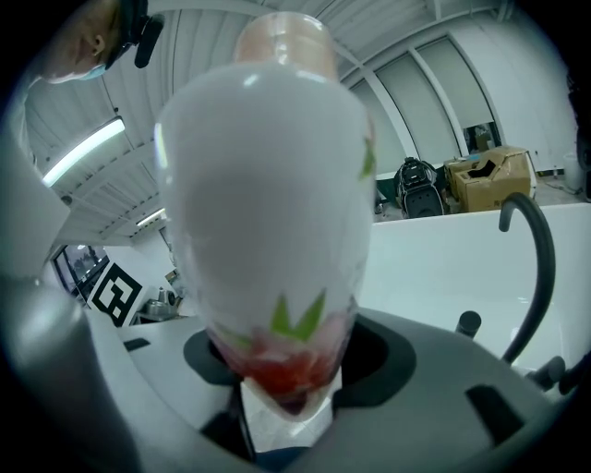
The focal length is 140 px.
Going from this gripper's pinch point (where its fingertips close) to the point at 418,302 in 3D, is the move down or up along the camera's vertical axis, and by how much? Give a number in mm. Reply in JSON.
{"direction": "down", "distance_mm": 156}

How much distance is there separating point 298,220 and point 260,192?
0.057 ft

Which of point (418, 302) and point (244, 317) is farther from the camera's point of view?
point (418, 302)

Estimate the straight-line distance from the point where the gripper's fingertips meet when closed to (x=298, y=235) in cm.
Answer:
7.6

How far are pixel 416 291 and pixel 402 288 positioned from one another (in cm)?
5.0

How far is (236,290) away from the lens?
55 mm

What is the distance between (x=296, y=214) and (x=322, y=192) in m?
0.013

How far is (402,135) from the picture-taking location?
6.317ft

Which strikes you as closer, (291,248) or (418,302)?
(291,248)

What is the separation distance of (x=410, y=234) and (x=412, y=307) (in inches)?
19.55

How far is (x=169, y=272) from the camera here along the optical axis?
13.677ft

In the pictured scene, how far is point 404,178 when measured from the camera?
112.6 cm

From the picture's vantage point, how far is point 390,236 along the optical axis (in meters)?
0.755

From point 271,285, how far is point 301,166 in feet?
0.159

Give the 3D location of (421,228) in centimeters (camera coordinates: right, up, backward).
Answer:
(69.1, 4.0, -62.5)

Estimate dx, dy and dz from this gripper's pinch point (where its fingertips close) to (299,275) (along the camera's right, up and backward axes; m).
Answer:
(0.008, 0.037, 0.051)

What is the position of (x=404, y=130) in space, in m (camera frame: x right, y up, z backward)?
(1.998, 1.970, -1.854)

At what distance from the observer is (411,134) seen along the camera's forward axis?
1824 mm

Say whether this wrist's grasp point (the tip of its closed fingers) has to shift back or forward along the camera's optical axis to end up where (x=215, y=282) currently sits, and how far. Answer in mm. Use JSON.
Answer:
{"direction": "back", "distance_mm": 52}

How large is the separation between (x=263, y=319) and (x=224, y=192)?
56 mm

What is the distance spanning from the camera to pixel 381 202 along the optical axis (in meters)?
2.647

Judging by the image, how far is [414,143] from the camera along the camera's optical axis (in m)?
1.875

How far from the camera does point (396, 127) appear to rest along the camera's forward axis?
1.908 m

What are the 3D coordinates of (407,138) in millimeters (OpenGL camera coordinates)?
(2072, 1836, -1884)
